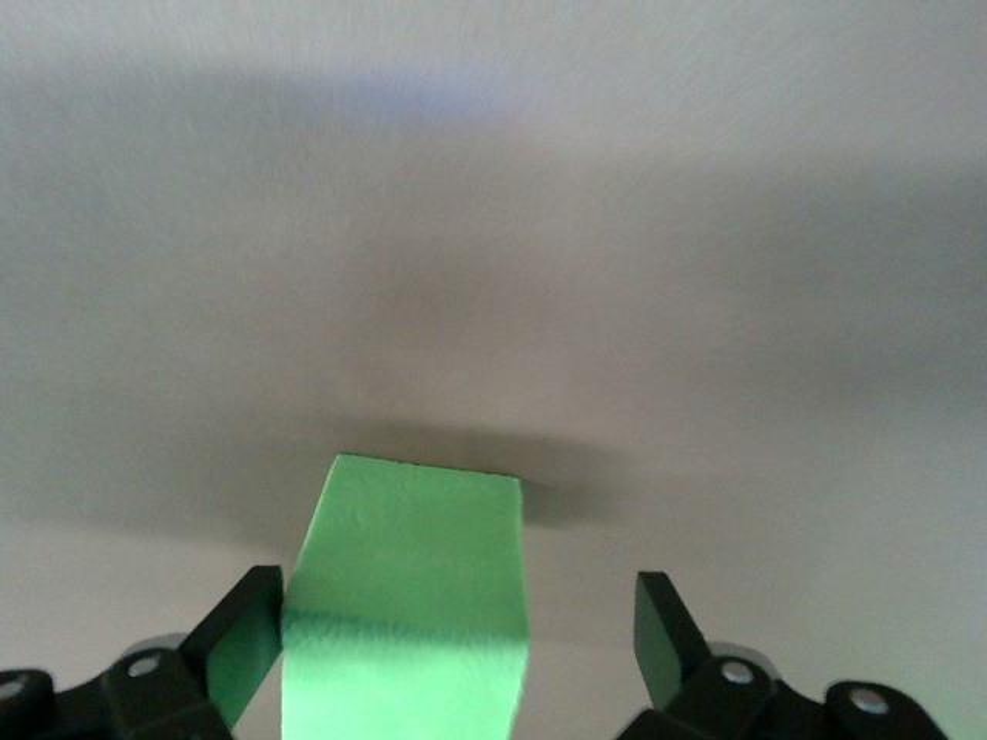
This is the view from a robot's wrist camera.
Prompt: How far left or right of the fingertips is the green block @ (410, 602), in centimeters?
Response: Centering the tool tip on the green block @ (410, 602) calls for a sideways translation of 1.0 cm left.

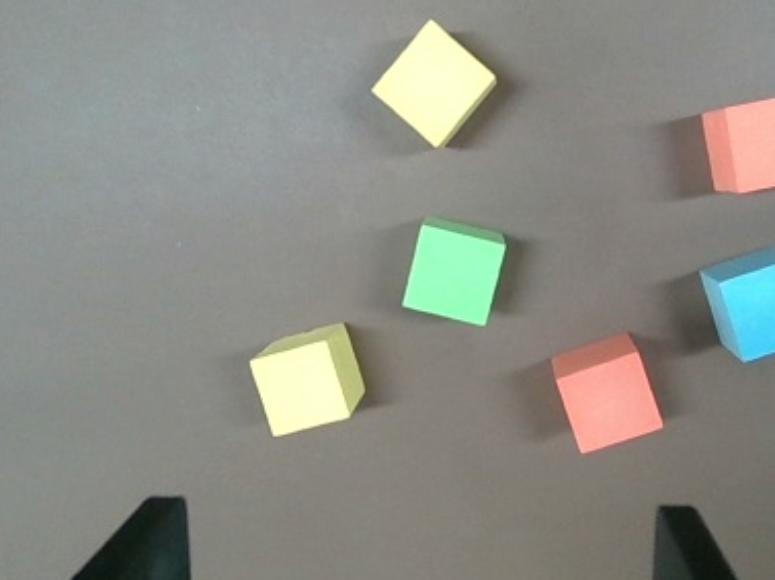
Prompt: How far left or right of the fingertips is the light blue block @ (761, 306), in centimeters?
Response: Centering the tool tip on the light blue block @ (761, 306) calls for a sideways translation of 21.3 cm right.

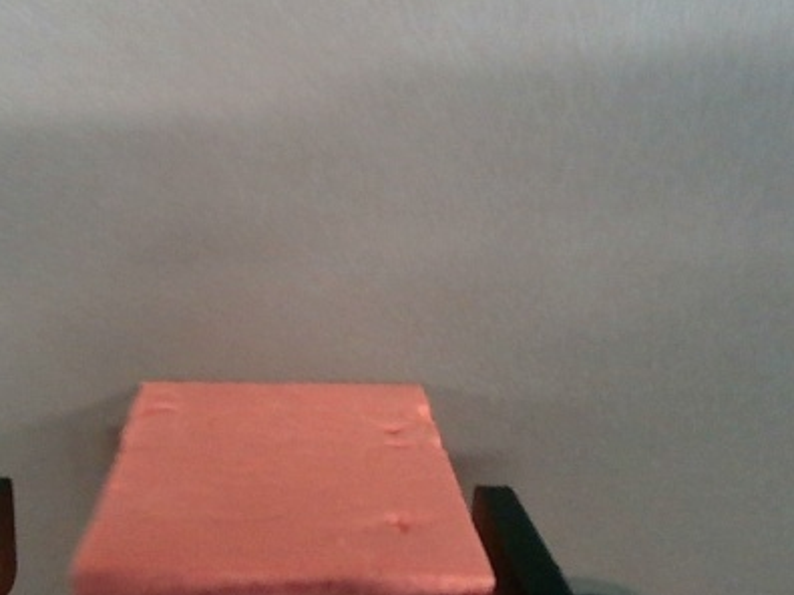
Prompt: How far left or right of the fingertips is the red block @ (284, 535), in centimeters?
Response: Centering the tool tip on the red block @ (284, 535) calls for a sideways translation of 0.9 cm right.

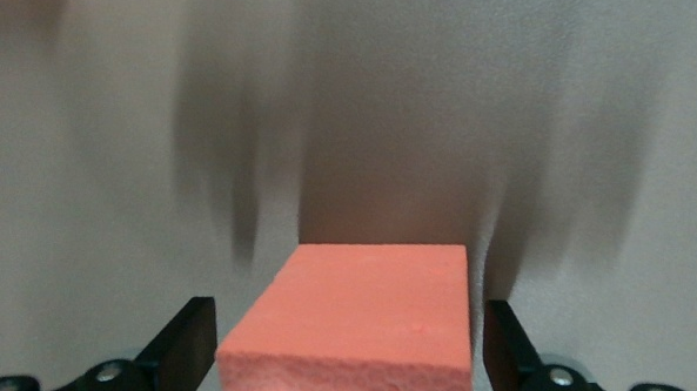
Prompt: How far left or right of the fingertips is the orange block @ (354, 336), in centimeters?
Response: Centering the tool tip on the orange block @ (354, 336) calls for a sideways translation of 0.4 cm right.

